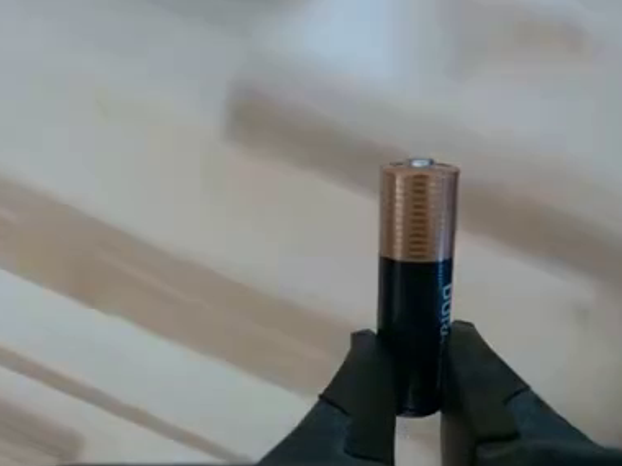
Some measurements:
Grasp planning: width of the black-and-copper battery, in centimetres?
That'd be about 1.3cm.
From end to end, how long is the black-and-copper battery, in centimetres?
Approximately 4.3cm.
